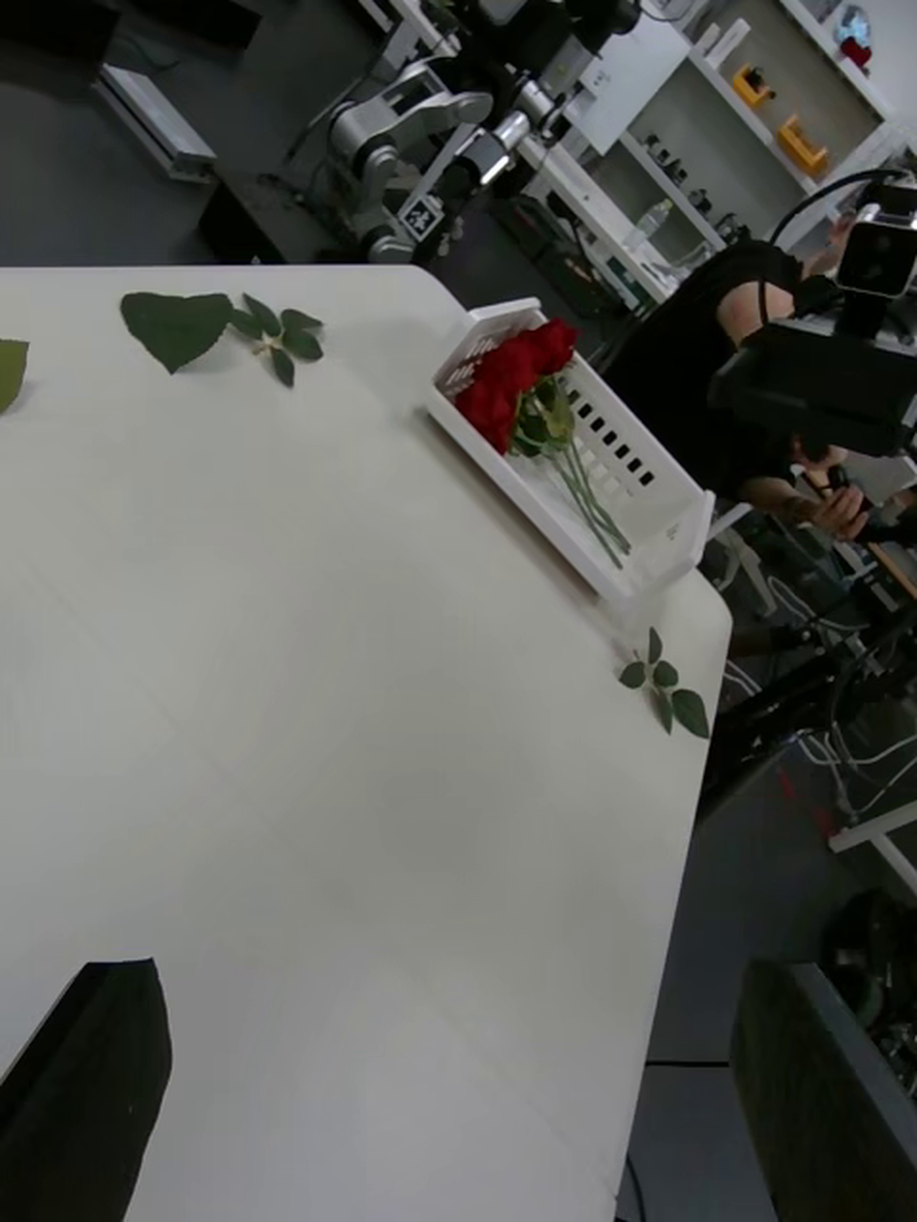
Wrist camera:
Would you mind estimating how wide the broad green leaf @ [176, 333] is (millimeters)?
70 mm.

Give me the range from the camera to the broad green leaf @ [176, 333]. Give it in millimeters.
612 mm.

